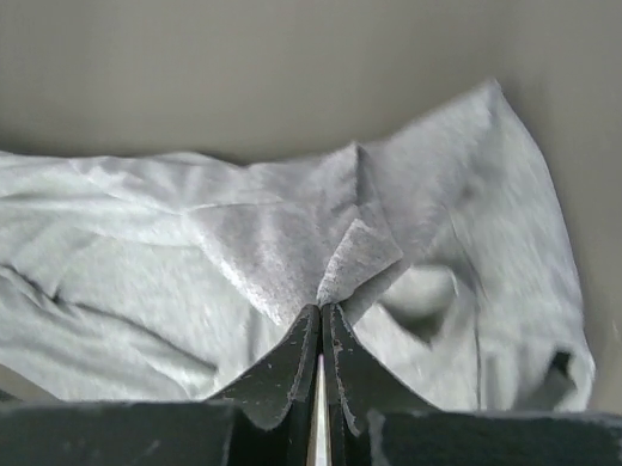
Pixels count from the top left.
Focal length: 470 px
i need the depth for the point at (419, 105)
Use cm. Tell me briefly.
The depth is 29.9 centimetres.
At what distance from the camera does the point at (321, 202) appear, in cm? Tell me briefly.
Roughly 31.6 centimetres from the viewpoint.
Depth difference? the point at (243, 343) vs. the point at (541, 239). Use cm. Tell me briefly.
The point at (243, 343) is 12.3 centimetres farther back.
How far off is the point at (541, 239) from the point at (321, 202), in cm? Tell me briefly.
13.9 centimetres or so.
